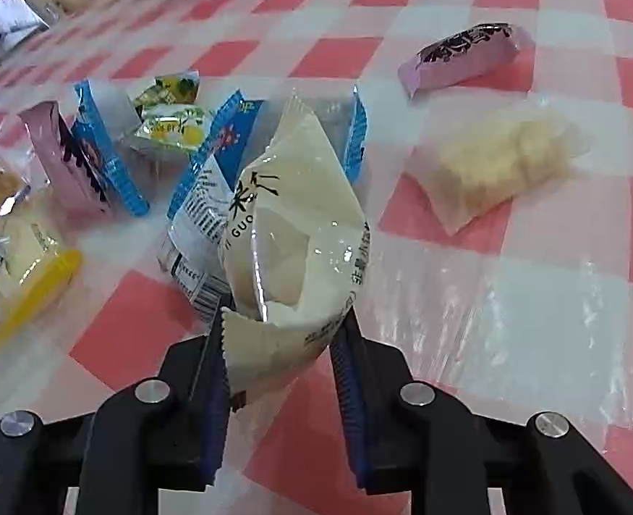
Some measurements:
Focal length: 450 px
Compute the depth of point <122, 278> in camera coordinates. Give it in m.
Roughly 0.212 metres
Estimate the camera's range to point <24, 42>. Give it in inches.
Roughly 87.8 inches
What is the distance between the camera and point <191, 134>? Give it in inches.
Roughly 8.9 inches
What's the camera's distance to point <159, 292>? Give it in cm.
Roughly 20.1 centimetres
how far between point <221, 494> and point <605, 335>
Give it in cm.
Roughly 14.4 centimetres
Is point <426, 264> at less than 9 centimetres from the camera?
No
